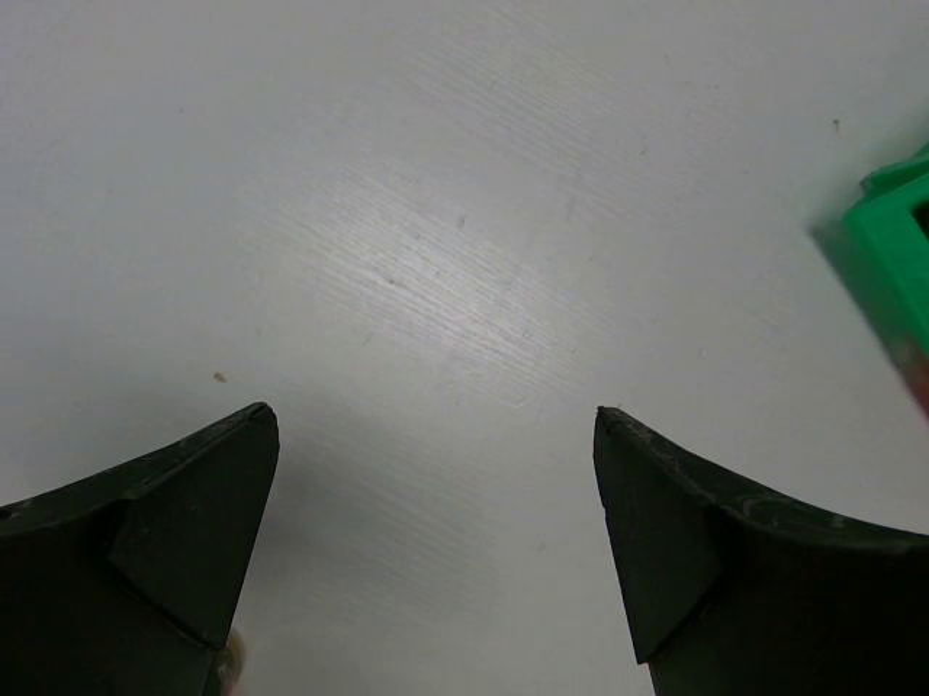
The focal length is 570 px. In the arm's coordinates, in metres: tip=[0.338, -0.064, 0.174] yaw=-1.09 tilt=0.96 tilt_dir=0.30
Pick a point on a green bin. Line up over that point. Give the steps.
Green bin: at (884, 248)
Going straight down, the gripper lands at: (371, 398)
Error right in the picture ≈ 0.295 m
Error up in the picture ≈ 0.088 m
Picture right, in the arm's axes = (cos(yaw), sin(yaw)) = (cos(-1.09), sin(-1.09)) = (0.462, -0.887)
Picture up, in the arm's axes = (-sin(yaw), cos(yaw)) = (0.887, 0.462)
Move = error right × picture right + error up × picture up = 0.295 × (0.462, -0.887) + 0.088 × (0.887, 0.462) = (0.214, -0.221) m
Goal = tip + move = (0.338, -0.064) + (0.214, -0.221) = (0.552, -0.285) m
Length of the move = √(0.214² + (-0.221)²) = 0.308 m
Lined up to begin with (within 0.02 m)? 0.308 ≥ 0.02, so no
